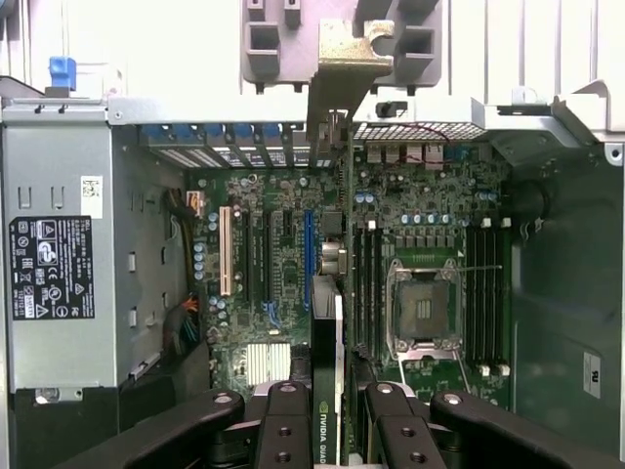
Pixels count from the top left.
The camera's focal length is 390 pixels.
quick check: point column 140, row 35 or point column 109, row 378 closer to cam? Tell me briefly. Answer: Point column 109, row 378, by the look of it.
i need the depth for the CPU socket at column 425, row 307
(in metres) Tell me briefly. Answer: Depth: 0.388 m.
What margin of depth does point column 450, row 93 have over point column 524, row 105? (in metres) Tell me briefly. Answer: 0.154 m.
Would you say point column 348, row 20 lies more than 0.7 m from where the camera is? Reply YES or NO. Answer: NO
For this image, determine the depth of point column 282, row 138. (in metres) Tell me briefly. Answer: I'd estimate 0.275 m.
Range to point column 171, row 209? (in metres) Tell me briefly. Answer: Looks like 0.319 m.
